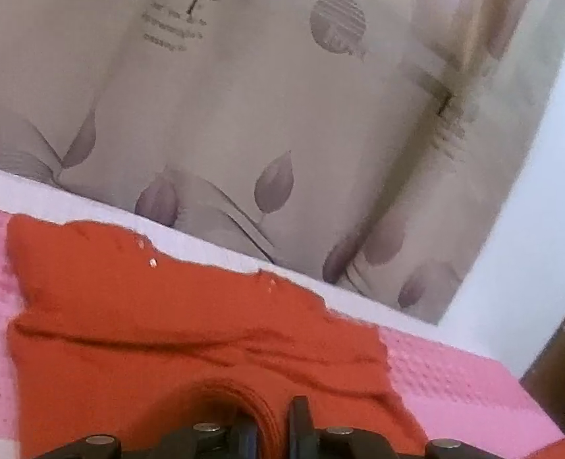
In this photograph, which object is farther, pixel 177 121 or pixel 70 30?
pixel 177 121

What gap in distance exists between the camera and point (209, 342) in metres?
0.41

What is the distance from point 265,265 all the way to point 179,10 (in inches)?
13.85

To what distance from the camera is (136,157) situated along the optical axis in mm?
581

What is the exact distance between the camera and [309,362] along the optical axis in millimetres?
466

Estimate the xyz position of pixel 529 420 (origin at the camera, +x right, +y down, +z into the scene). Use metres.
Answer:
(0.384, 0.283, 0.650)

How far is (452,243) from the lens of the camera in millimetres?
781

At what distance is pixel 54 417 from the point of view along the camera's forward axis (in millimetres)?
259

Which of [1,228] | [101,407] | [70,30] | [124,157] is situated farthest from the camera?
[124,157]

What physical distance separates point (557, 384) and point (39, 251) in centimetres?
123.3

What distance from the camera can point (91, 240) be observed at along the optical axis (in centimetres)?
44.8

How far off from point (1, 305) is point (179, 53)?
1.153 feet

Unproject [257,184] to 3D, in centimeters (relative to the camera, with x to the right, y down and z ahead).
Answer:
(-3.3, -6.0, 65.5)

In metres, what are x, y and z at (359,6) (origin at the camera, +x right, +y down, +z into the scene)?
(0.097, -0.289, 0.585)

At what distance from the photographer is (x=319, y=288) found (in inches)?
27.26

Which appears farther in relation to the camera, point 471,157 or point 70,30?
point 471,157

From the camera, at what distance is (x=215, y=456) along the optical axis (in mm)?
94

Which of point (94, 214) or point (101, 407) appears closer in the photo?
point (101, 407)

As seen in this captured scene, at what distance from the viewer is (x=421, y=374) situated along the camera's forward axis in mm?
611

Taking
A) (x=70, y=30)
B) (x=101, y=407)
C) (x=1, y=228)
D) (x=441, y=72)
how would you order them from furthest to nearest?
(x=441, y=72)
(x=70, y=30)
(x=1, y=228)
(x=101, y=407)

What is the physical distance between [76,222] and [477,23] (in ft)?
1.91

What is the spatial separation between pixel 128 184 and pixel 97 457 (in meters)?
0.54

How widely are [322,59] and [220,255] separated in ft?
0.93
